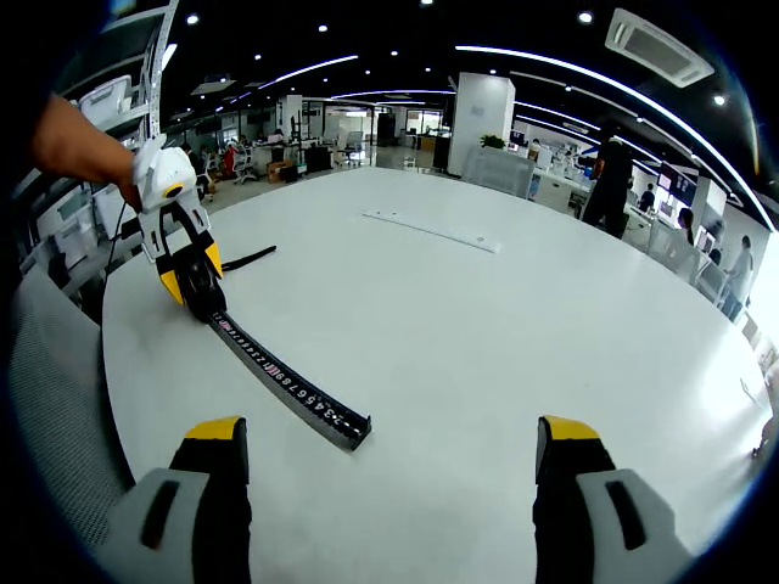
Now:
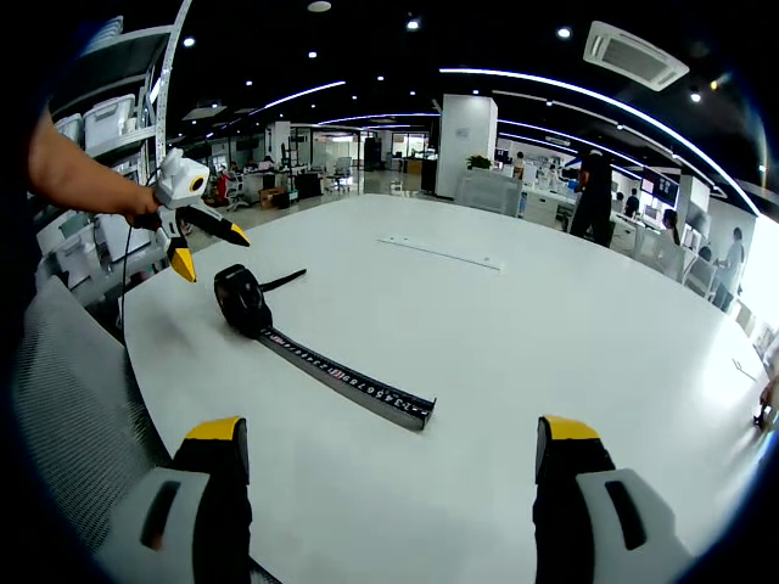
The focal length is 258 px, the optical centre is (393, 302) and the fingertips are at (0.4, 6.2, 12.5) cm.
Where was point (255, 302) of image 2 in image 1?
[203, 284]
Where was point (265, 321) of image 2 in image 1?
[219, 304]
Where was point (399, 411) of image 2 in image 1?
[328, 425]
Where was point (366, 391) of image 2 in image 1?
[297, 394]
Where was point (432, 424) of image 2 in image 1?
[375, 438]
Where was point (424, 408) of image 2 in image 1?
[357, 424]
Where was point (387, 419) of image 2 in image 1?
[316, 430]
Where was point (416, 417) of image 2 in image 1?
[345, 435]
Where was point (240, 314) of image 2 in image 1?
[192, 297]
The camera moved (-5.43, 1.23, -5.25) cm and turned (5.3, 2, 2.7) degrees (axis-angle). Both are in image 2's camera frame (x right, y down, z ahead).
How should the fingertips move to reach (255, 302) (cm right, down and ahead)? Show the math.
Same point in image 1: (203, 284)
Lens distortion: too large to triangulate
Estimated depth ≈ 28.8 cm
Right of the camera ≈ -17.3 cm
Down from the camera ≈ 0.0 cm
From the fingertips = (right, down, depth) - fingertips = (-17.3, 0.0, 28.8) - (0.4, 6.2, 12.5) = (-17.7, -6.2, 16.3) cm
Would the fingertips close on that exact spot? no
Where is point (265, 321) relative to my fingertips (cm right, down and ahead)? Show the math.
Same point in image 1: (219, 304)
Lens distortion: too large to triangulate
Estimated depth ≈ 30.3 cm
Right of the camera ≈ -16.5 cm
Down from the camera ≈ 2.5 cm
From the fingertips = (right, down, depth) - fingertips = (-16.5, 2.5, 30.3) - (0.4, 6.2, 12.5) = (-16.9, -3.7, 17.8) cm
Would the fingertips close on that exact spot? no
